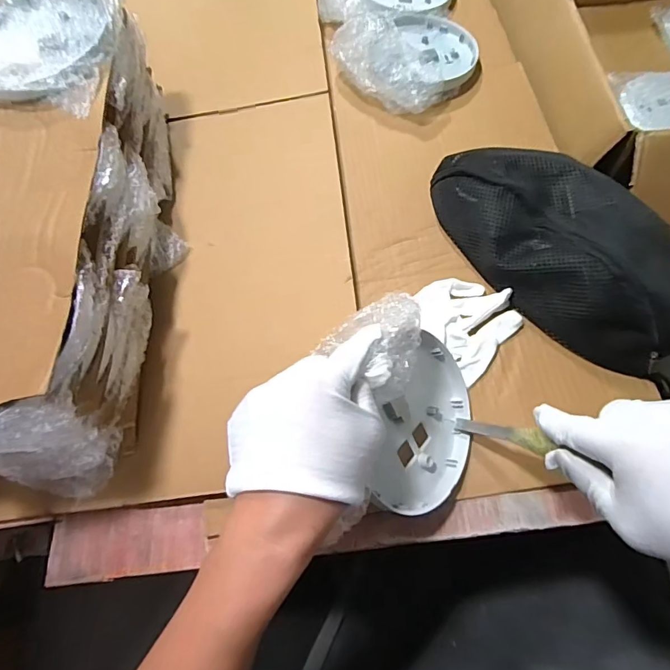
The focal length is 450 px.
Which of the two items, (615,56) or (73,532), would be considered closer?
(73,532)

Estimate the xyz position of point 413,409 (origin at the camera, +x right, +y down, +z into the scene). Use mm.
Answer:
(67, 60, 383)

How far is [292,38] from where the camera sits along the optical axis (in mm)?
546

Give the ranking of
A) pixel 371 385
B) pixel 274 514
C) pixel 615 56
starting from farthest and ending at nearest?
pixel 615 56, pixel 371 385, pixel 274 514

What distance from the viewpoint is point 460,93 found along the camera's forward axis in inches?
20.55

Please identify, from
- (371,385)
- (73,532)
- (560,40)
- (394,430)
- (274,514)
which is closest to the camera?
(274,514)

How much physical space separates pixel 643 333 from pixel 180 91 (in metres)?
0.572

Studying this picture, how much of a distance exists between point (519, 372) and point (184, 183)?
15.85 inches

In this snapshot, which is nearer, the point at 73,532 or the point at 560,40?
the point at 73,532

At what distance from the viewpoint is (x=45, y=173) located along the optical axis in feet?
1.155

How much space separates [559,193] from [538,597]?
42.1 cm

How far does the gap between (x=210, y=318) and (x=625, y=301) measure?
0.364 m

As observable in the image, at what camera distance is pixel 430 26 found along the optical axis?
548mm

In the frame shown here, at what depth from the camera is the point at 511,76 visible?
520mm

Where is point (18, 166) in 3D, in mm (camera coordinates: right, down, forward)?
(-257, -139, 359)

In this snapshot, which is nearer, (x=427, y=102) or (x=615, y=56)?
(x=427, y=102)

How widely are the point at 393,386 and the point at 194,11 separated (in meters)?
0.595

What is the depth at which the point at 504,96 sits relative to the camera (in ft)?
1.679

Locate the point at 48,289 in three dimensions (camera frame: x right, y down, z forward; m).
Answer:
(-0.199, -0.033, 0.317)

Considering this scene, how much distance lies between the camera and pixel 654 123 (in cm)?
61.9

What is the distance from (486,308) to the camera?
422 mm

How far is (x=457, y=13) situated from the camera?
57.0cm

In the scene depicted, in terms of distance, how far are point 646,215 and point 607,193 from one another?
0.133 feet
